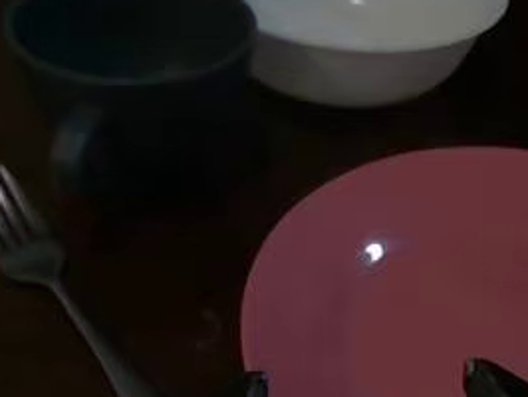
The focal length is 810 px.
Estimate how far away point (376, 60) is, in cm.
35.8
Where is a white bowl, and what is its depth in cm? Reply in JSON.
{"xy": [374, 4], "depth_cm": 44.1}
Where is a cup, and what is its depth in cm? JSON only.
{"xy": [135, 54], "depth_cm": 36.3}
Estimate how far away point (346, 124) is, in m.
0.394
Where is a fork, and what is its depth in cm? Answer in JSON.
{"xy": [10, 231], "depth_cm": 31.7}
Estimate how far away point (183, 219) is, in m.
0.335
